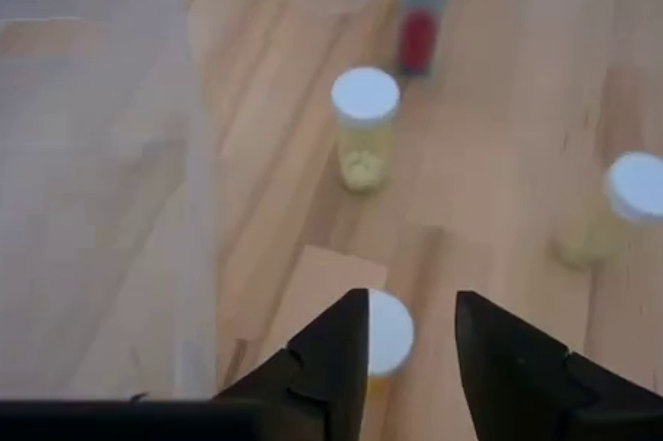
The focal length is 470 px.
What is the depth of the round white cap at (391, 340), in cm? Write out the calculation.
Physical span ≈ 2.4 cm
Endpoints: (391, 296), (391, 372)
Span in pixels = 372 - 296 = 76 px
Depth = focal length × physical span / span in pixels = 470 × 2.4 / 76 = 14.8 cm
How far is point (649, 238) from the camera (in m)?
0.237
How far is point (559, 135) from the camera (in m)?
0.261
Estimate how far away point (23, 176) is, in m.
0.231
